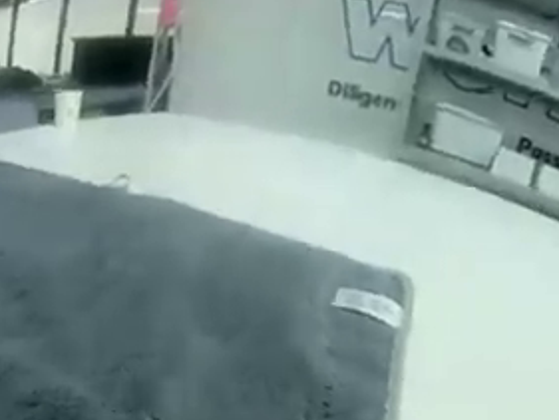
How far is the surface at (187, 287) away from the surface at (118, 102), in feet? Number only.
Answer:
9.2
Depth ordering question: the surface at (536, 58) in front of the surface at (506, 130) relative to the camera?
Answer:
Yes.
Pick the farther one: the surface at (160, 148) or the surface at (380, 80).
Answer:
surface at (380, 80)
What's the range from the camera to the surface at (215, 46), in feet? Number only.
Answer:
9.2
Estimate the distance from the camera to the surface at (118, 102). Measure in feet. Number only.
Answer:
9.0
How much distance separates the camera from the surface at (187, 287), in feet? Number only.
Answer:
0.9
